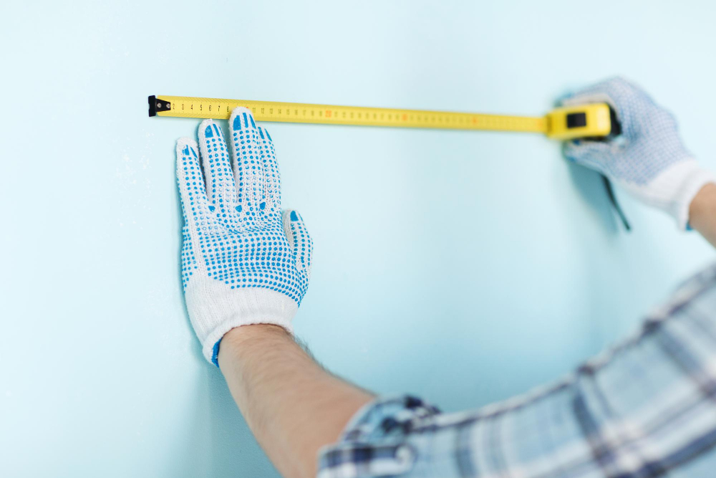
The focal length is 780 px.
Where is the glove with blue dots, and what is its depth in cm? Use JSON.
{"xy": [238, 234], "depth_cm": 77.9}
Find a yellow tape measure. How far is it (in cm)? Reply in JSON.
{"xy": [392, 116], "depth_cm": 87.5}
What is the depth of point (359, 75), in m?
0.862
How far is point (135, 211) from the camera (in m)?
0.755
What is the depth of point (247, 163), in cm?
77.5
